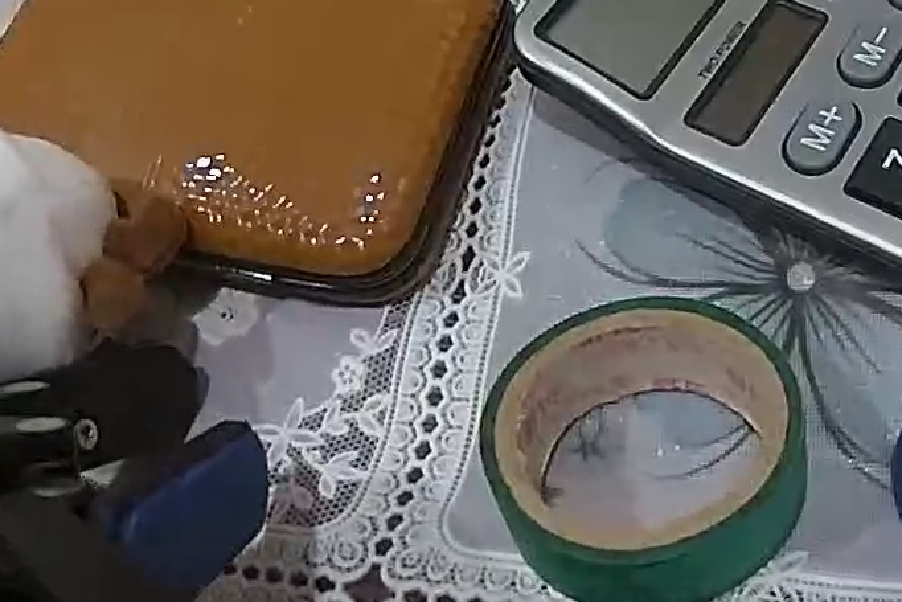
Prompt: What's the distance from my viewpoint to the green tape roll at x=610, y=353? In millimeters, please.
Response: It's roughly 155 mm from the lens.

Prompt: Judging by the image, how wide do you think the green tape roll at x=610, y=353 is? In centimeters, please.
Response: Maybe 4.6 cm.

